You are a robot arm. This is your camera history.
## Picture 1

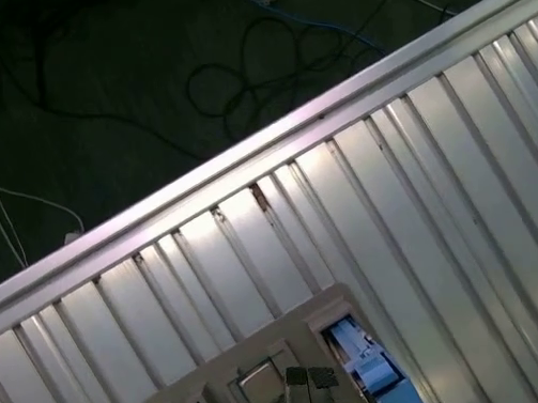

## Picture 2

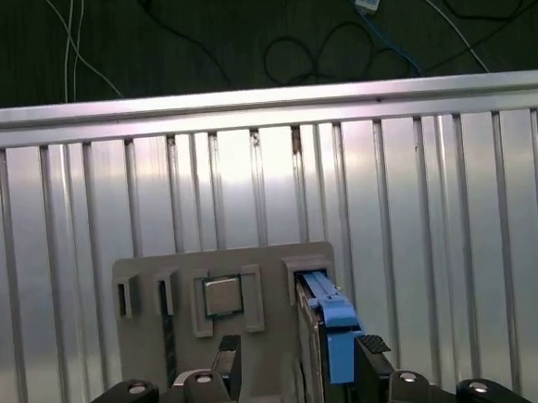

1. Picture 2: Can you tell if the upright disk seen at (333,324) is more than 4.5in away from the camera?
yes
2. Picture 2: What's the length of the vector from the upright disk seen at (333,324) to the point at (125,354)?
around 9.5in
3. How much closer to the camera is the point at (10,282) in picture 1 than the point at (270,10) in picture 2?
32.7in
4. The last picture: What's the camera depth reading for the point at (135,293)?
around 13.0in
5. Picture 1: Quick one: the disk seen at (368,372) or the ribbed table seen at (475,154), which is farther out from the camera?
the ribbed table
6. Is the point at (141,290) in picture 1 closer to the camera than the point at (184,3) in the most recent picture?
yes
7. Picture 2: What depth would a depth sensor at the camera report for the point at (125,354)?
around 13.4in
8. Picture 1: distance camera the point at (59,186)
around 47.7in
